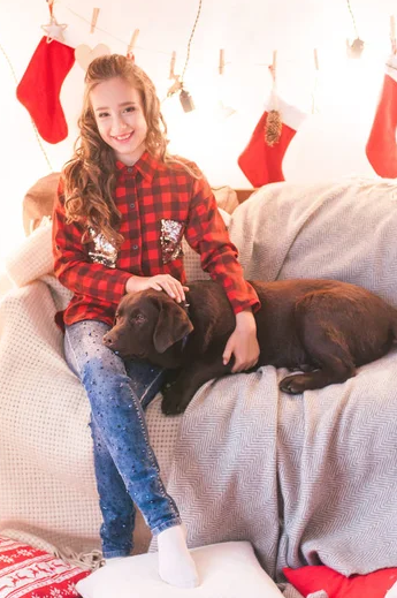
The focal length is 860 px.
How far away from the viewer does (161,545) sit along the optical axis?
2031mm

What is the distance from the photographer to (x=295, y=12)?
3.43 m

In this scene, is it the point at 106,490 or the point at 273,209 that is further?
the point at 273,209

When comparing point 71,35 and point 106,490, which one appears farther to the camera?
point 71,35

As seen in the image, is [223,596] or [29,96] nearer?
[223,596]

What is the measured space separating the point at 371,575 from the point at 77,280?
1.11 m

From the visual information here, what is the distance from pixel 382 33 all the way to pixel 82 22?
47.6 inches

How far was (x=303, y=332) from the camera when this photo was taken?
247 centimetres

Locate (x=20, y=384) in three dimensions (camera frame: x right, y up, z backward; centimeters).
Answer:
(-52, -25, -251)

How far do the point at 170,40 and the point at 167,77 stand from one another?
0.48ft

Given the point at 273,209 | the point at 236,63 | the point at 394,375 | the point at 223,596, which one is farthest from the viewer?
the point at 236,63

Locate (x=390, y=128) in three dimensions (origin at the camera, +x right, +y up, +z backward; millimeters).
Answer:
(740, 656, -3332)

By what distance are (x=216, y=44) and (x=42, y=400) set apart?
1.75 m

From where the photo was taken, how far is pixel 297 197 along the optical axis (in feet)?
9.66

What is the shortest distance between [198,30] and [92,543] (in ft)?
6.76

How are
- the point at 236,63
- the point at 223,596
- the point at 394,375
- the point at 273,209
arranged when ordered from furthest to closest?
the point at 236,63 > the point at 273,209 > the point at 394,375 > the point at 223,596

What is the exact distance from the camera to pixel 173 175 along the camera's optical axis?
2.55 m

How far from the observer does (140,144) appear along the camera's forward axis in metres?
2.50

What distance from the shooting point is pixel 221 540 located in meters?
2.30

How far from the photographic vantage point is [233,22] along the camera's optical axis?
11.4ft

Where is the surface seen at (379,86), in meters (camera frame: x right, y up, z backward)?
(0.73, 0.85, -3.48)

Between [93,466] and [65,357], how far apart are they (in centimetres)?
38

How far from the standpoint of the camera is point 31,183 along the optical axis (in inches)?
148
